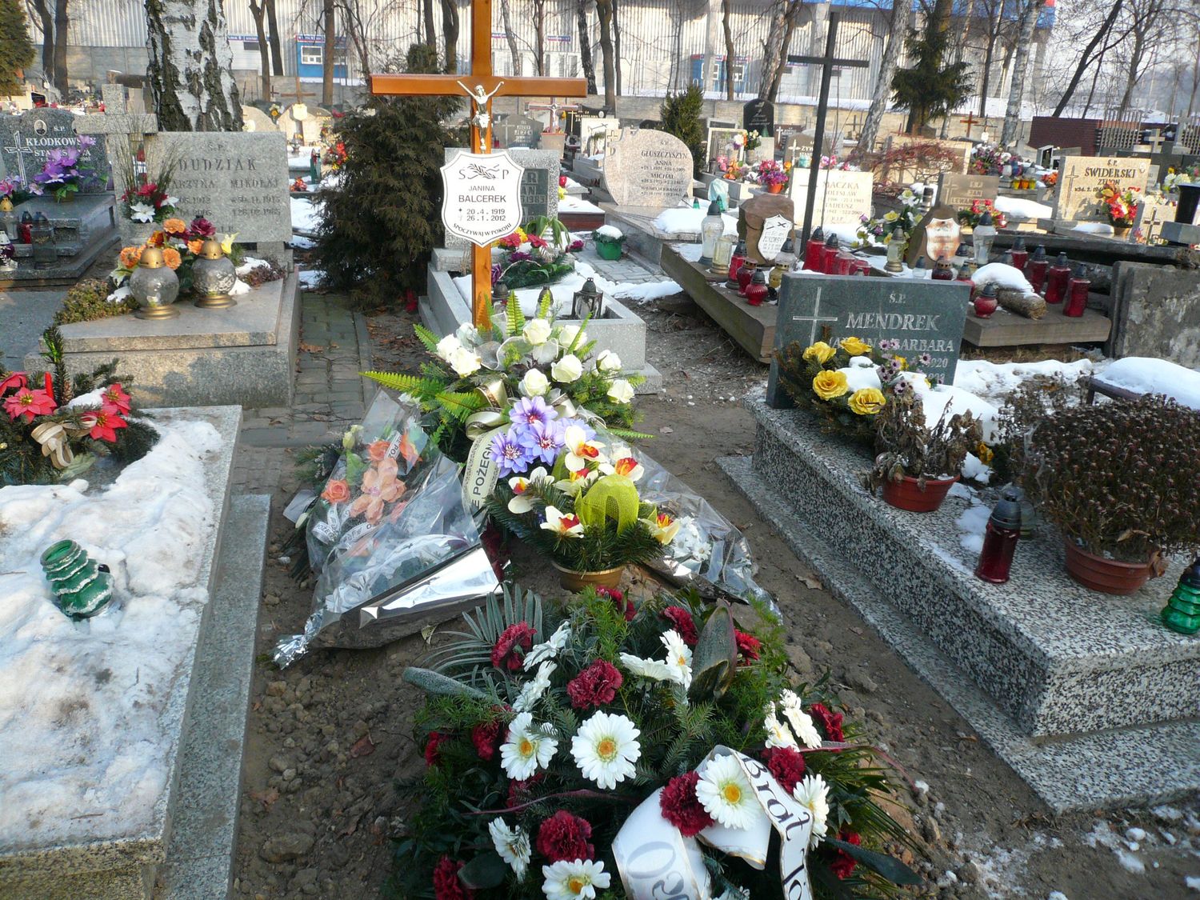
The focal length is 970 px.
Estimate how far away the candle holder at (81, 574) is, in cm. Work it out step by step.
Edge pixels: (64, 539), (95, 614)
True size ≈ 15.7 cm
Apparent size = √((95 − 64)² + (614 − 539)²) = 81 px
Distance = focal length × true size / apparent size = 970 × 15.7 / 81 = 188.0 cm
